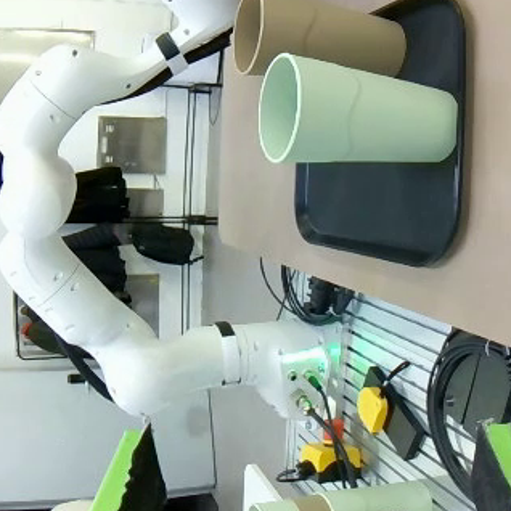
1. Looking at this picture, how long is the mint cup at (325, 113)? (Unit: centimetres) Just the number.
17.0
2. Not the length, the width: how wide is the mint cup at (325, 113)? (Unit: centimetres) Just the number.
7.3
3. Figure out whether the tan cup at (275, 21) or the black tray is nearer the camera.
tan cup
4. Estimate how far from the lens the mint cup at (325, 113) is. (Unit: centimetres) Just the number.
41.9
